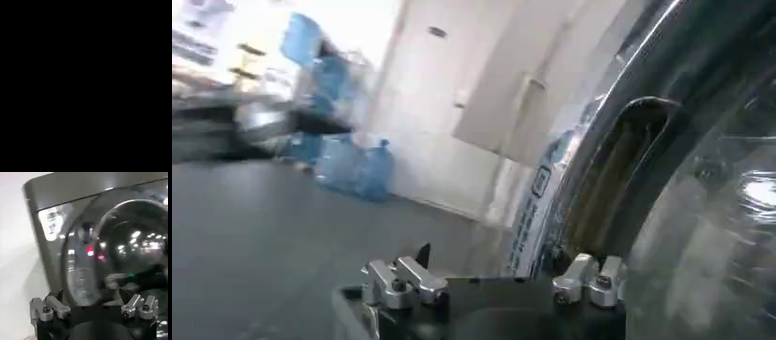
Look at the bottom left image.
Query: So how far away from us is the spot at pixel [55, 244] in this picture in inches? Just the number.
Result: 22.2
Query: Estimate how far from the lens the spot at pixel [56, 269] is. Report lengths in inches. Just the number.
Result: 21.8
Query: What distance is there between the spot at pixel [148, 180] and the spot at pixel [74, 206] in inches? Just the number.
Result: 12.6
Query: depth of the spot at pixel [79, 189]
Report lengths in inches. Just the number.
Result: 23.5
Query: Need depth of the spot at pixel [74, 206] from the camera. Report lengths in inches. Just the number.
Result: 23.1
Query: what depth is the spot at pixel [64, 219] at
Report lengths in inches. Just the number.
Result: 22.7
